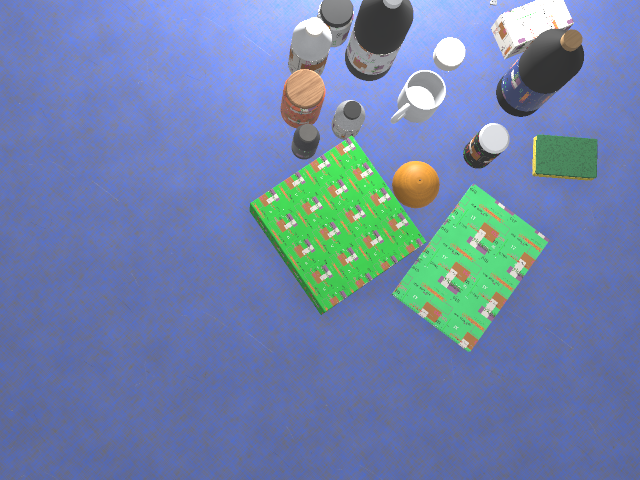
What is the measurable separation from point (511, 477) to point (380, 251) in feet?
1.513

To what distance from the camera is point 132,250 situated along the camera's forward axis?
1.839 metres

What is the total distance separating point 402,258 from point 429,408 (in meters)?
0.274

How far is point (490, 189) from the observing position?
1905 millimetres

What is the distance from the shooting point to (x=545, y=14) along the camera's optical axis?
1.877 m

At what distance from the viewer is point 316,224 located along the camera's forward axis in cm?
178.5

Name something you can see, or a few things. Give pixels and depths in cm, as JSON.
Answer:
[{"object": "jar", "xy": [337, 19], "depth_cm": 180.1}]

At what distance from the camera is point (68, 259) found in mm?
1828

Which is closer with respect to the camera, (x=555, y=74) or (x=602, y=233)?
(x=555, y=74)

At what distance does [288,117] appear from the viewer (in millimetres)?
1841

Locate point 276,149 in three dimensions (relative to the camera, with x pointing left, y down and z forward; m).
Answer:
(0.078, -0.162, 1.884)

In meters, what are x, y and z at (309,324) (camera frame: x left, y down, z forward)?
(0.018, 0.148, 1.846)

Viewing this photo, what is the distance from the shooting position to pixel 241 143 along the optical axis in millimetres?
1880

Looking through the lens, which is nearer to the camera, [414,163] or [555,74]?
[555,74]

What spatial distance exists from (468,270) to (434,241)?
0.260ft

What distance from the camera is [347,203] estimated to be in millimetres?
1794

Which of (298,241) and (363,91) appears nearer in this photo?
(298,241)

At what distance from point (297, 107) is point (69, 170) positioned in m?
0.424
